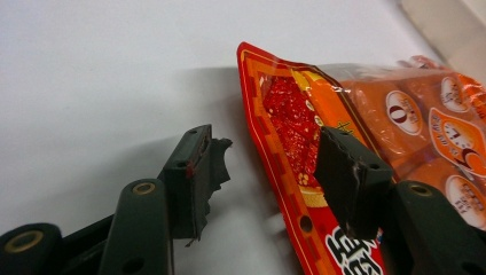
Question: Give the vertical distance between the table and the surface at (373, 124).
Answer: 2 cm

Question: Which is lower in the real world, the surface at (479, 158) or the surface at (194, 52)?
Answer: The surface at (194, 52)

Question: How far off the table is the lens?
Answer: 12 cm

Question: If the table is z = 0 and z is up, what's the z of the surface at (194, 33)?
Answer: 0 cm

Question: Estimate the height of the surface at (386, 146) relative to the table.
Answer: 2 cm

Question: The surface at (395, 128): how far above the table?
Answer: 2 cm

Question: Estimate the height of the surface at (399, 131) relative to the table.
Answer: 2 cm

